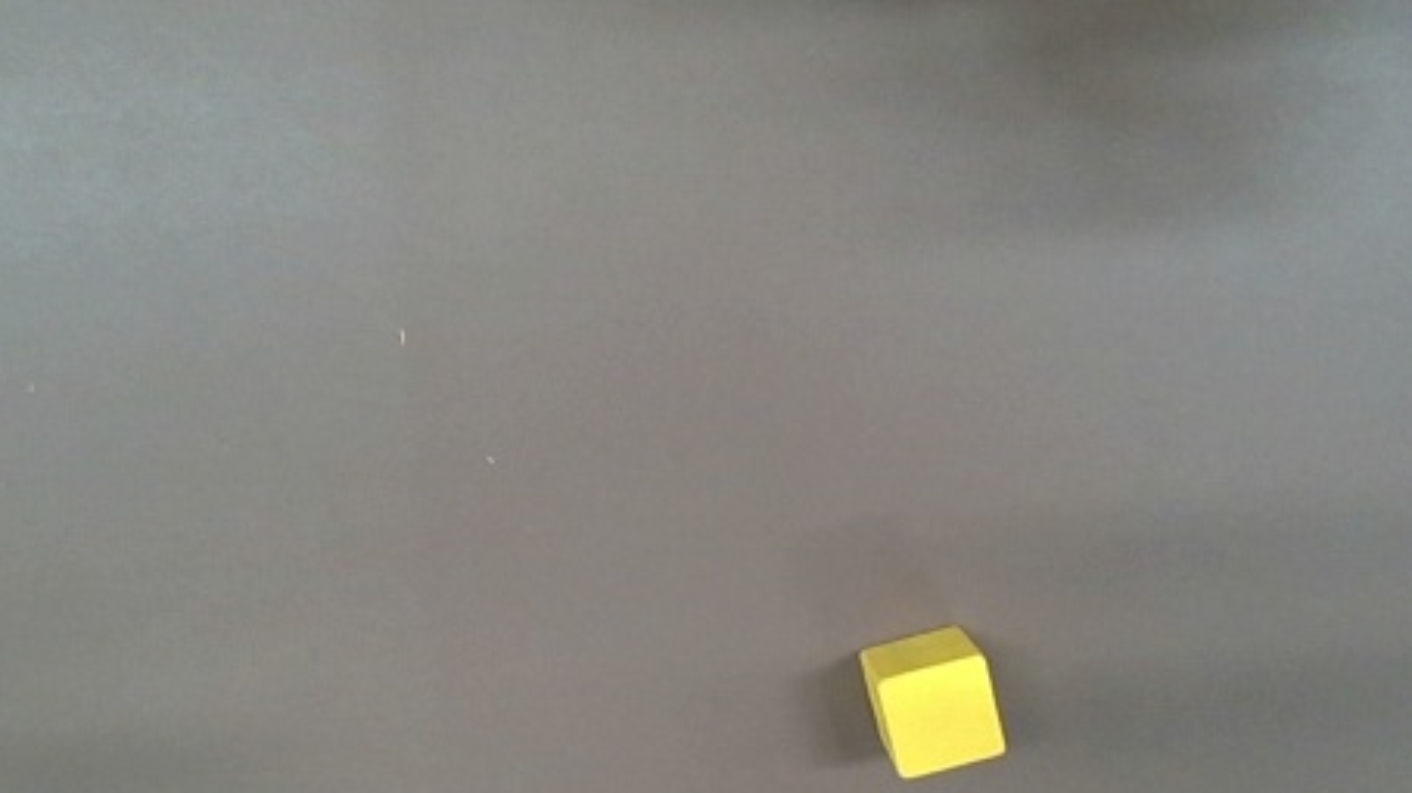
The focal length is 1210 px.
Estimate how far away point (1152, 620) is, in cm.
56.7
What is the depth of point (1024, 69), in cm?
51.5
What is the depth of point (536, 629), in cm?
57.1
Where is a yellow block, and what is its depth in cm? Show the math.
Location: (928, 685)
Edge pixels: (916, 635), (951, 767)
Span in the image = √((951 − 916)² + (767 − 635)²) = 137 px
Physical span ≈ 6.2 cm
Depth = focal length × physical span / span in the image = 1210 × 6.2 / 137 = 54.8 cm
